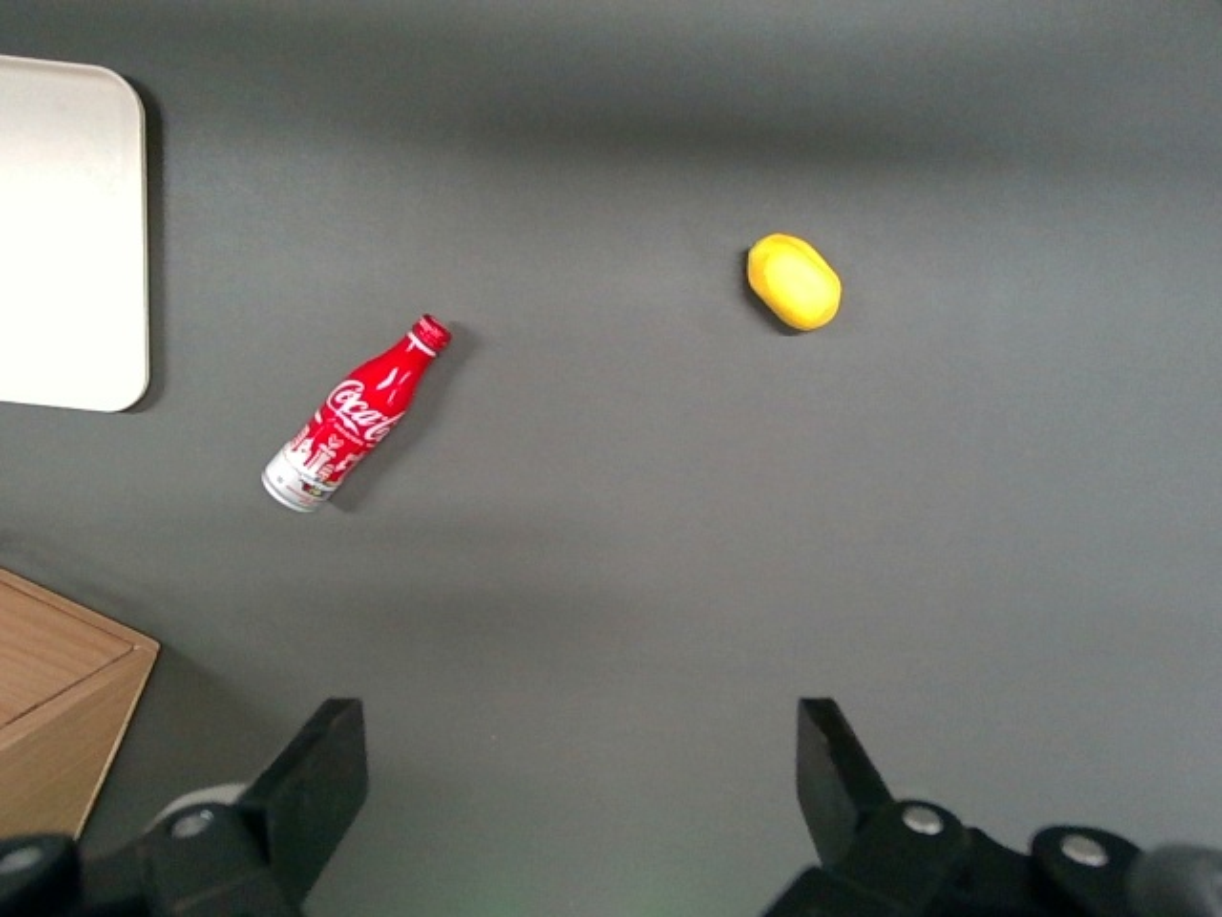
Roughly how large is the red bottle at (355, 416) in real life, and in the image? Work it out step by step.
Physical size: about 19.1 cm
Endpoints: (279, 500), (440, 324)
Size in pixels = sqrt((440 - 279)^2 + (500 - 324)^2) = 239 px
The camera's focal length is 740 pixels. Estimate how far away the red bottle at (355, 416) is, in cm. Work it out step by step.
Distance from the camera = focal length * physical size / size in pixels = 740 * 19.1 / 239 = 59.1 cm
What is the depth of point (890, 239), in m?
0.587
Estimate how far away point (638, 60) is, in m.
0.565
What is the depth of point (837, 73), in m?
0.565
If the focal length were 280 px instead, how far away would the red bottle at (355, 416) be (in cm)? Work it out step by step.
Distance from the camera = focal length * physical size / size in pixels = 280 * 19.1 / 239 = 22.4 cm
